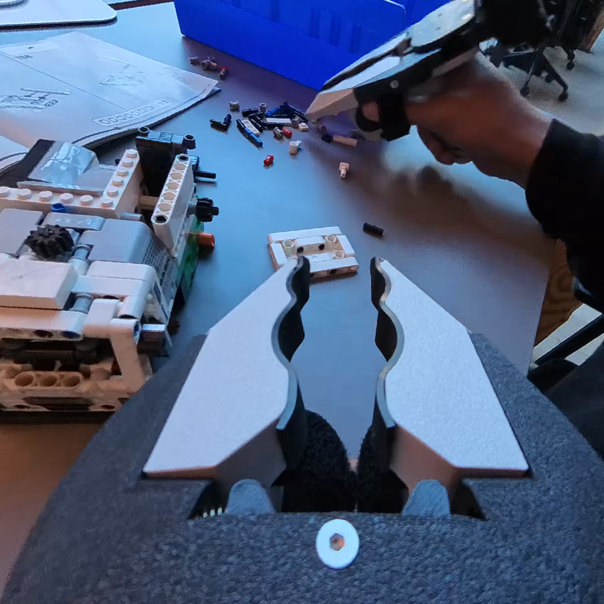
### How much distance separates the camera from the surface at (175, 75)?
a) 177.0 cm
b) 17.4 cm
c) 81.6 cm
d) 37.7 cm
d

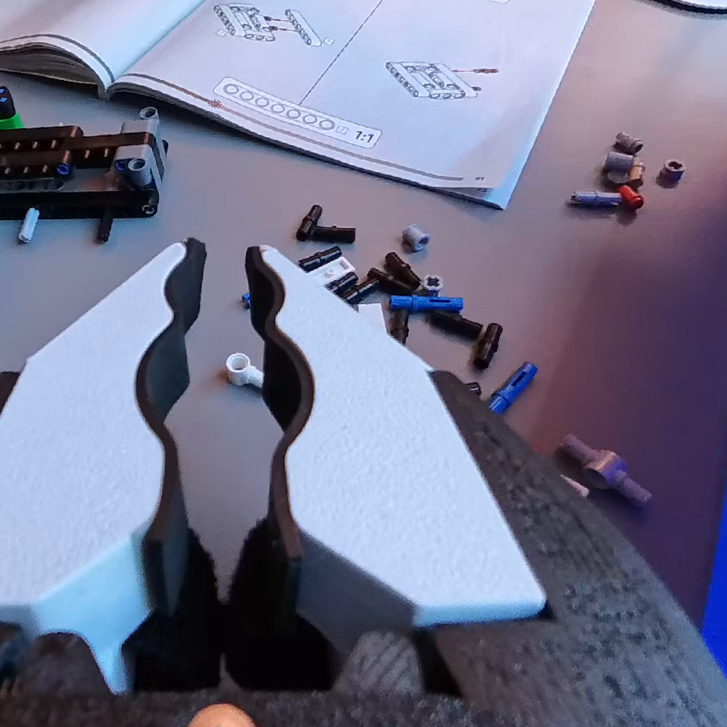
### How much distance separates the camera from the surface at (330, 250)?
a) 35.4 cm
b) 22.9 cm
b

